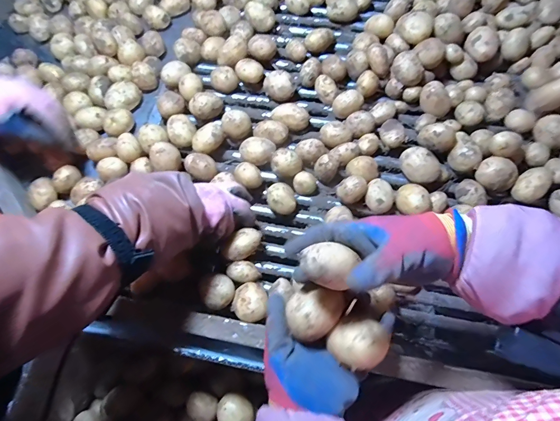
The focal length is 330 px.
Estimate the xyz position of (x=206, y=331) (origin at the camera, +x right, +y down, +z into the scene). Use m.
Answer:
(-0.094, 0.156, 0.431)

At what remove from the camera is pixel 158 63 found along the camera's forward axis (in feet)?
2.157

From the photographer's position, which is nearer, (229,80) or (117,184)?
(117,184)

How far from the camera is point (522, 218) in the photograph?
0.284 meters

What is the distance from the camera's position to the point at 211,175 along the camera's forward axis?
0.557 metres

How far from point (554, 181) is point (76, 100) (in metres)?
0.819

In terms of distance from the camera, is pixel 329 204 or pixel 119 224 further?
pixel 329 204

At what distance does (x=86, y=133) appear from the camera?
1.893ft

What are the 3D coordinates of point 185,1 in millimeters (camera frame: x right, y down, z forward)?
(-199, -439, 703)

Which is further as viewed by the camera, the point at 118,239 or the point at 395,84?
the point at 395,84

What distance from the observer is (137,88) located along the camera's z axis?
0.624 m

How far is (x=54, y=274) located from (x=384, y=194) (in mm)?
423

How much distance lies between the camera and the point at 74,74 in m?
0.631

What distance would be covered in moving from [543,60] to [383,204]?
1.373 ft

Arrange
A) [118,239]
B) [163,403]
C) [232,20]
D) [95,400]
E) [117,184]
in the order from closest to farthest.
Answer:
1. [118,239]
2. [117,184]
3. [163,403]
4. [95,400]
5. [232,20]

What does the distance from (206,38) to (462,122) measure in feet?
1.647

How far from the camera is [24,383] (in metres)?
0.424

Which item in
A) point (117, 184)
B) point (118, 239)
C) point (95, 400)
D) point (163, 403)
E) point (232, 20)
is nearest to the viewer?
point (118, 239)

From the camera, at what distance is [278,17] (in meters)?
0.701

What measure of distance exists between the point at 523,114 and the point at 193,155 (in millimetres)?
553

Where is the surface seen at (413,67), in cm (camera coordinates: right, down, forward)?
(22.4, -23.8, 56.0)

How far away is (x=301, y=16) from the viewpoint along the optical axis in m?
0.703
